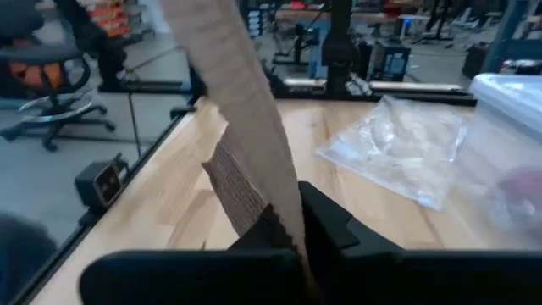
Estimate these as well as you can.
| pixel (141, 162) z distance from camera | 449 millimeters |
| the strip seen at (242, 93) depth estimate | 70 millimeters |
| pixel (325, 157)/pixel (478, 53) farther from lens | pixel (478, 53) |
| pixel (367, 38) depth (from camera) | 2565 millimeters |
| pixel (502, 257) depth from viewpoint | 34 millimeters |
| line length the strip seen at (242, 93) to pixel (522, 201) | 397 millimeters |
